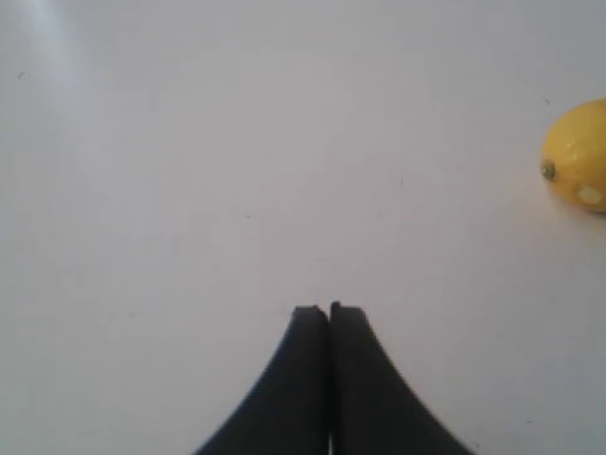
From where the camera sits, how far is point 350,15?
1.586 feet

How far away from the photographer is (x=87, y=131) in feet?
1.279

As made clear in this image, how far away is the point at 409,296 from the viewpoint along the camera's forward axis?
0.286 meters

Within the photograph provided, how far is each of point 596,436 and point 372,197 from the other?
15.2 cm

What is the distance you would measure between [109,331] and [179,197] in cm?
8.7

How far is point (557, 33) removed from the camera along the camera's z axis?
0.446 meters

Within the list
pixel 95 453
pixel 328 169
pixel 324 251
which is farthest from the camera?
pixel 328 169

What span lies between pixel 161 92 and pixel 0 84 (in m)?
0.115

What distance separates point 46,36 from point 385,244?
0.333 metres

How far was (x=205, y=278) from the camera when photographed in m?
0.301

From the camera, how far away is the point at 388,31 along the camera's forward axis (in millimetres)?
462

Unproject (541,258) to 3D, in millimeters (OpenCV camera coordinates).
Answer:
(114, 15, 299)

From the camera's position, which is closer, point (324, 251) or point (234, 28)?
point (324, 251)

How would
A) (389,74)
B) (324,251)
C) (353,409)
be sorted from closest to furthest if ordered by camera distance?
(353,409) < (324,251) < (389,74)

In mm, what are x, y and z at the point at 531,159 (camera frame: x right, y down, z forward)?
(129, -38, 348)

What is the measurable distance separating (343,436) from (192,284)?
0.225m

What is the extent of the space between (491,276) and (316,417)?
226mm

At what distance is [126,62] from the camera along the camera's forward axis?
17.61 inches

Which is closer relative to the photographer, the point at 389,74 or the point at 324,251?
the point at 324,251

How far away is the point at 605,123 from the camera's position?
0.284 meters

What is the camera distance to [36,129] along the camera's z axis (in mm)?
394

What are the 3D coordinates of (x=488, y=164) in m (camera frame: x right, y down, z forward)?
(0.104, -0.035, 0.348)

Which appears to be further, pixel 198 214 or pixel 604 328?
pixel 198 214
